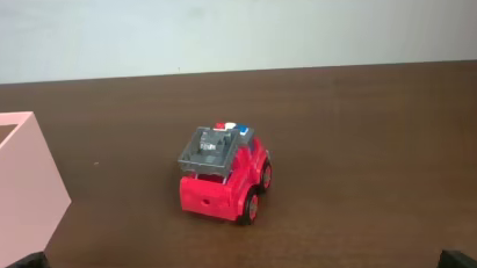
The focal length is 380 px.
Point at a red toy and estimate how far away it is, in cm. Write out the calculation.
Pixel: (223, 160)
Endpoints: (214, 216), (236, 125)
Apparent span = √((236 - 214)² + (216 - 125)²) = 94 px
Physical span ≈ 7.9 cm
Distance from the camera = focal length × physical span / apparent span = 380 × 7.9 / 94 = 31.9 cm
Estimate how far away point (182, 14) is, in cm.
57.4
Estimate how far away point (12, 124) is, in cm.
32.1
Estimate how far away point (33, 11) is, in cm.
57.8
